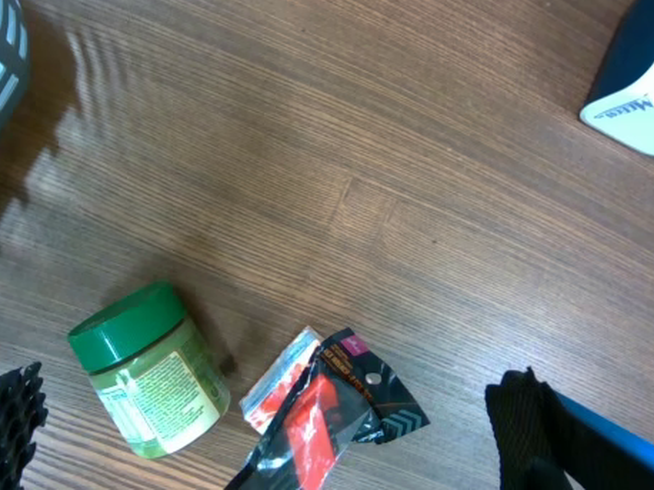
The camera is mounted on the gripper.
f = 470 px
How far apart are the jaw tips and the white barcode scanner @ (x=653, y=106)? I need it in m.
0.349
